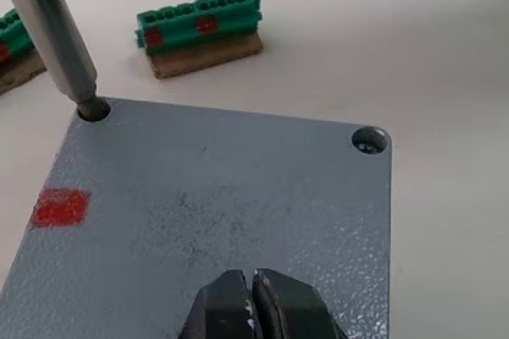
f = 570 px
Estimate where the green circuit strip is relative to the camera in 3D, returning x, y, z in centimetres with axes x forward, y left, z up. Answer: (19.8, -0.2, 7.9)
